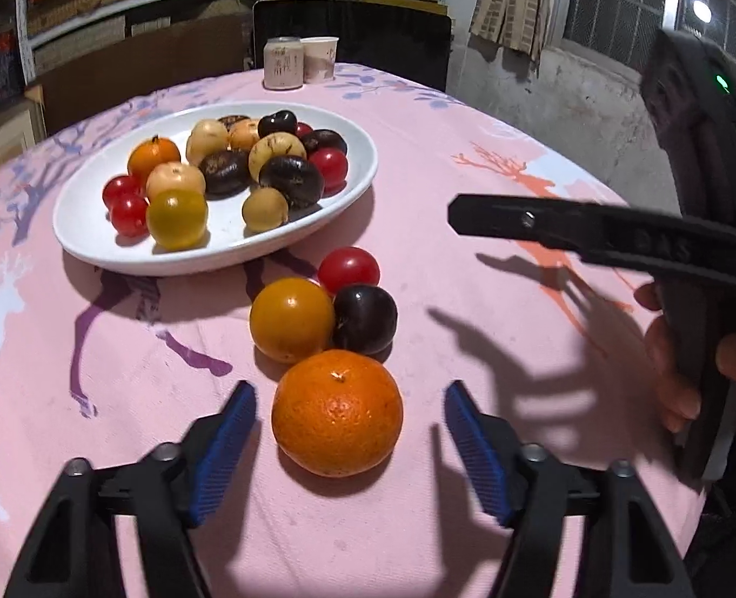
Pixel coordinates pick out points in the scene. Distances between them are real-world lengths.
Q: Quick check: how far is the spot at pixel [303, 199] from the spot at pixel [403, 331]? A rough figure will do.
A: about 10 cm
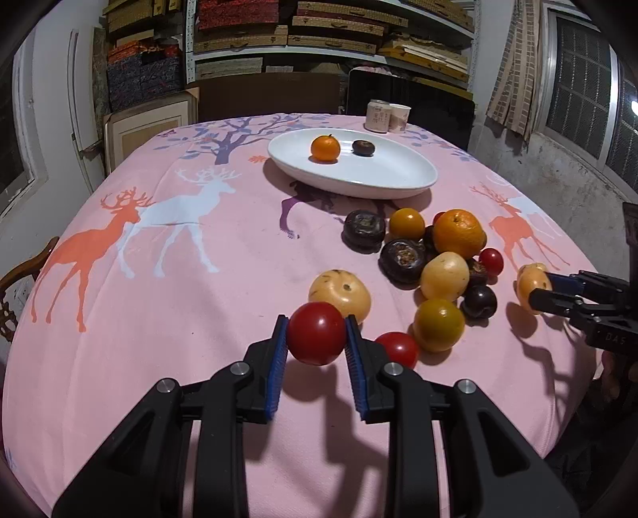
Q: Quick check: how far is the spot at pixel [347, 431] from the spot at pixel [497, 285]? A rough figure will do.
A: about 21 cm
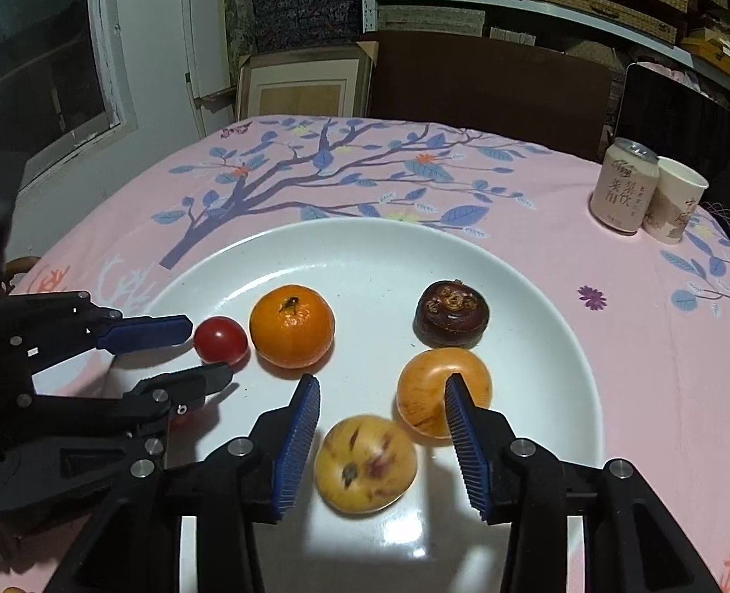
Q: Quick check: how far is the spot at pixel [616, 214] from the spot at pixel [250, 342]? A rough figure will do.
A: about 35 cm
